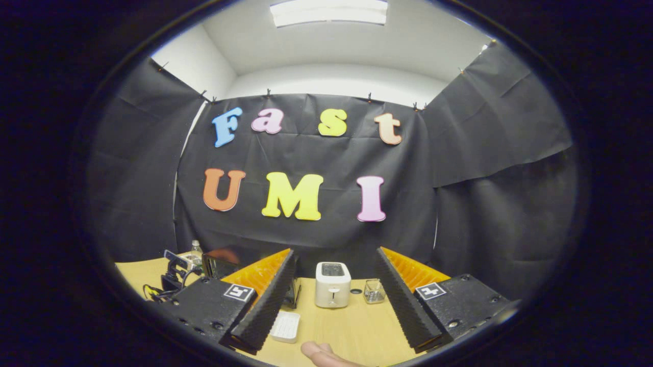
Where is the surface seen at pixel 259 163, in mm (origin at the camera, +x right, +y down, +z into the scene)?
(-428, -171, 959)

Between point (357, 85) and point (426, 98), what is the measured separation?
2.474 ft

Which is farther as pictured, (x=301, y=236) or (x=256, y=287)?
(x=301, y=236)

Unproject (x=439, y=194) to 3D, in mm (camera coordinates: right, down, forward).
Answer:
(696, 54, 859)

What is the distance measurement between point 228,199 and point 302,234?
0.519 metres

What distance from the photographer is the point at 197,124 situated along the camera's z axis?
87.1cm

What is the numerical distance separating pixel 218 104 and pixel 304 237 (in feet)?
4.408

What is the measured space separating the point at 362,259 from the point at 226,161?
3.575 feet

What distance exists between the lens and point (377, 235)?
868 millimetres

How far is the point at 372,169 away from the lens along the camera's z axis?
3.160ft

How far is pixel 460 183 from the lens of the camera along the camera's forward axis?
0.678 metres

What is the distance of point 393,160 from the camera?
96.2 centimetres

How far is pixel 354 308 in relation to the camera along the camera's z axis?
0.443 m

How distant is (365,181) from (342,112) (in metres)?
0.591

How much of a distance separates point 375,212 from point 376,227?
9.4 cm

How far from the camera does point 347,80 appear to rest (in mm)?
1292

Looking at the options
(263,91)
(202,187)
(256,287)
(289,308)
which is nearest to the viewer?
(256,287)

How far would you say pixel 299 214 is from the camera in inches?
35.15

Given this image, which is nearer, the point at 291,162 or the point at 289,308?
the point at 289,308

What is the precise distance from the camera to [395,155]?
3.169ft

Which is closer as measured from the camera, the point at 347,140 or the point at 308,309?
the point at 308,309

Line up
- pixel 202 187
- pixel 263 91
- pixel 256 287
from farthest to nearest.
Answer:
pixel 263 91, pixel 202 187, pixel 256 287

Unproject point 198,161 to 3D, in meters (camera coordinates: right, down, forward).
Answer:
(-0.886, -0.198, 0.846)
